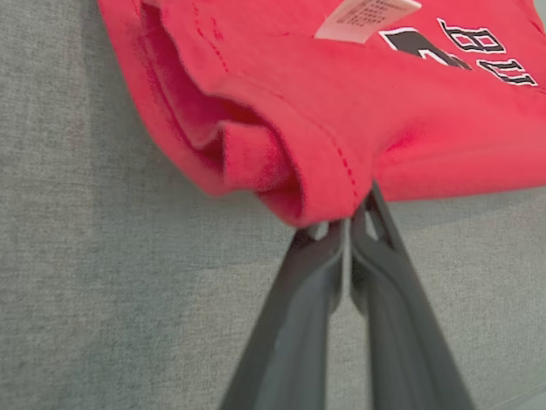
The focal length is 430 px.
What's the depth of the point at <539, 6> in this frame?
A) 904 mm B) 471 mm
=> B)
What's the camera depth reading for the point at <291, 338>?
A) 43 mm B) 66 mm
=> B)
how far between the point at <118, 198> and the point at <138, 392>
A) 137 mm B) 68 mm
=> B)
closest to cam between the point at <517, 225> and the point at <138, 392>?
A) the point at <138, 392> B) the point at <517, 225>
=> A)
